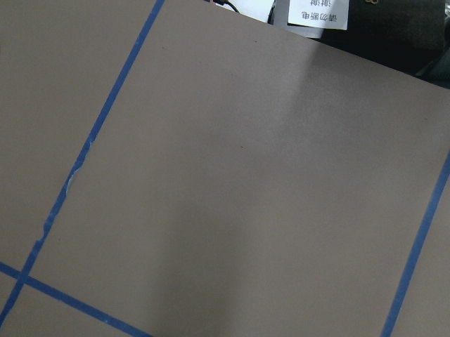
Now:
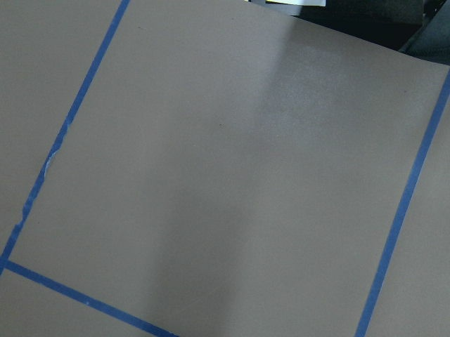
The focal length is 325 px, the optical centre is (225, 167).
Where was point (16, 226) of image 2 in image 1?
[37, 242]
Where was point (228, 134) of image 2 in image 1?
[249, 156]
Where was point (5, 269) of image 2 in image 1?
[25, 285]
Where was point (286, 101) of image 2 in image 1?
[307, 125]
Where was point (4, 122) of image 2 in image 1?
[27, 138]
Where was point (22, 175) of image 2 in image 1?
[44, 191]
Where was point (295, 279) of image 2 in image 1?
[313, 303]
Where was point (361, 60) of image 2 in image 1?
[382, 86]
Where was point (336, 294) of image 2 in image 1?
[353, 320]
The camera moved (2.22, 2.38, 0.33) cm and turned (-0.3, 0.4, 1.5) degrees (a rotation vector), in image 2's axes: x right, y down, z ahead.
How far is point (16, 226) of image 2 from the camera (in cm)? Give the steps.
Match in image 1: (37, 242)
Lens distortion: small
Corrected for the turn = (37, 242) rotated by (0.3, -0.4, -1.5) degrees = (36, 245)
Parallax in x = 36 − 16 = 20 px
Pixels from centre = 36 − 225 = -189 px
Depth = (focal length × move right − pixels from centre × move ahead) / parallax = (325 × 2.22 − (-189) × 0.33) / 20 = (721.5 − (-62.37)) / 20 = 783.87 / 20 = 39.2 cm
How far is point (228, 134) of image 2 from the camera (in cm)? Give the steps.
Match in image 1: (249, 156)
Lens distortion: small
Corrected for the turn = (249, 156) rotated by (0.3, -0.4, -1.5) degrees = (246, 154)
Parallax in y = 154 − 134 = 20 px
Pixels from centre = 154 − 167 = -13 px
Depth = (focal length × move down − pixels from centre × move ahead) / parallax = (325 × 2.38 − (-13) × 0.33) / 20 = (773.5 − (-4.29)) / 20 = 777.79 / 20 = 38.9 cm
